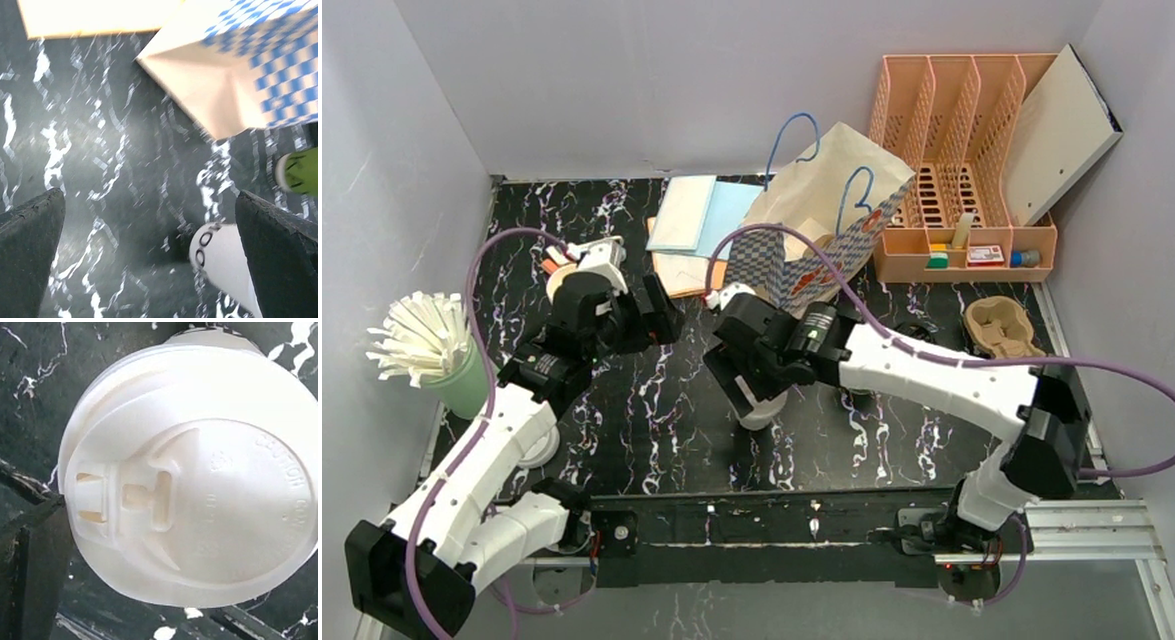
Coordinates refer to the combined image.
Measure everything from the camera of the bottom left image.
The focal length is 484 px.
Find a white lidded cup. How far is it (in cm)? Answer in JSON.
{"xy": [198, 457], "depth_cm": 13.4}
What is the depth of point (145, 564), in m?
0.148
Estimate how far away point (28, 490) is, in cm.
31.1
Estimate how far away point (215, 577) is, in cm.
14.9
